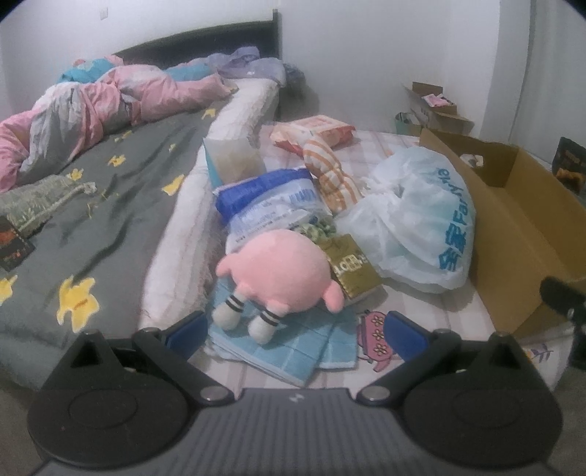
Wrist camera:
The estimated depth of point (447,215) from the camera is 10.6 inches.
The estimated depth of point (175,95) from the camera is 29.4 inches.
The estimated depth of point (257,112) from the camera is 26.8 inches.
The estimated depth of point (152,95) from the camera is 29.1 inches.
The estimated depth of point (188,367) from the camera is 2.7 inches.
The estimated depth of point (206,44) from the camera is 55.4 inches.
